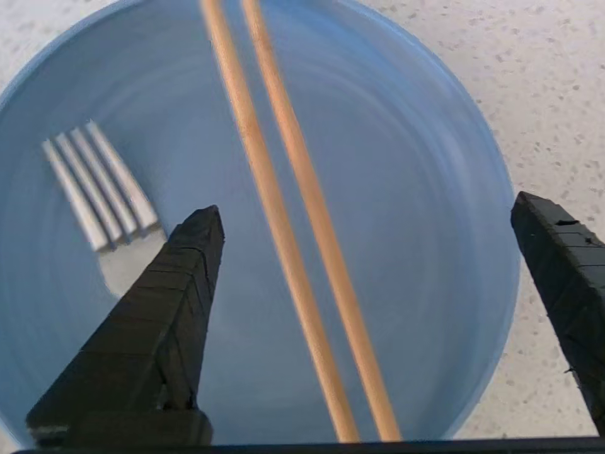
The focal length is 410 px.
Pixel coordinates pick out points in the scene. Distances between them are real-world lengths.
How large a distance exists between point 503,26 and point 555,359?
0.155 m

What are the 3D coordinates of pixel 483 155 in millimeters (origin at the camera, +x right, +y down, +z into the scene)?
(72, -29, 159)

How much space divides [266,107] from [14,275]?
114 millimetres

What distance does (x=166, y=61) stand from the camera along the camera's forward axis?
0.559 feet

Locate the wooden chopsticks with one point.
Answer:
(281, 221)

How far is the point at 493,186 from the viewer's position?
0.159m

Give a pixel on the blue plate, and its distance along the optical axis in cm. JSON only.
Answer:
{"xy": [432, 190], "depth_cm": 17.0}

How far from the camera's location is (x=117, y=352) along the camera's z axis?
0.075 m

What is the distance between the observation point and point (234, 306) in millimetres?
171

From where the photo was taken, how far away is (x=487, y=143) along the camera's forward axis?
157 millimetres

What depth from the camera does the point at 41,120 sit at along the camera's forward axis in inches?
6.30

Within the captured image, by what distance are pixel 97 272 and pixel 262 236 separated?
6.6cm

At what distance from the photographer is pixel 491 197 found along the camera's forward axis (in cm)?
16.0

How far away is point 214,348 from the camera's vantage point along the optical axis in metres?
0.169

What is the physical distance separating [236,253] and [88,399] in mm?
107

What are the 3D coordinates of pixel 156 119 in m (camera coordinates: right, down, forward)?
(-0.060, -0.044, 0.173)

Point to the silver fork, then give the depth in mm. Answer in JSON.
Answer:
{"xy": [99, 183], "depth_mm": 167}
